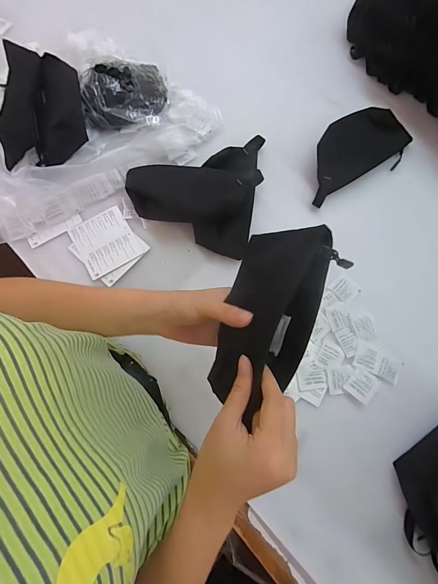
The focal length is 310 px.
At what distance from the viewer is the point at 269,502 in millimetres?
434

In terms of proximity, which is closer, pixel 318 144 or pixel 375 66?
pixel 318 144

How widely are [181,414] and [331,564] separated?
26.7 cm

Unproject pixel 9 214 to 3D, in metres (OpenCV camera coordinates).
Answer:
(-0.328, -0.122, 0.491)

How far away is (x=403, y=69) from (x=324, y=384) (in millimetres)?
563

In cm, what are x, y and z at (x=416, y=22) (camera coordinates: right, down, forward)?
(31.4, -42.9, 48.6)

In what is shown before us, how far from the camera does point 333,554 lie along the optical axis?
40.8 cm

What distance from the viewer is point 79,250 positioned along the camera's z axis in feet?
1.660

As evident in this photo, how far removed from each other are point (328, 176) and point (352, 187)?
0.050m

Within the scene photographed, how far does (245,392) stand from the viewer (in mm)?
267

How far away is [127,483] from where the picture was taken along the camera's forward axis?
234 millimetres

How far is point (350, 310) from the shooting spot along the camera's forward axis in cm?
48.4

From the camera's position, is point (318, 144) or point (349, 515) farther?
point (318, 144)

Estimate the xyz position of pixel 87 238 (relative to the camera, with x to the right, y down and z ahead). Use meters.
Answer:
(-0.214, -0.088, 0.512)

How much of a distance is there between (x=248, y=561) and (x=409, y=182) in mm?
725

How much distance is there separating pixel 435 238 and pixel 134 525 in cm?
59.7

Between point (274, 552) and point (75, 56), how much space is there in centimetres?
82.4

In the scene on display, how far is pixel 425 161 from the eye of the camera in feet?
1.797

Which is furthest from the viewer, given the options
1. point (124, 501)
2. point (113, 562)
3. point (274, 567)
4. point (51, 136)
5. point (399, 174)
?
point (399, 174)

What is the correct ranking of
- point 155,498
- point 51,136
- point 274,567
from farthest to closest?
point 51,136, point 274,567, point 155,498

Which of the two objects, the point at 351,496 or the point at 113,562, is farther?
the point at 351,496

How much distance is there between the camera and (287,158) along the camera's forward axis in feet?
1.739

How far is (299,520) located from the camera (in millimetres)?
424
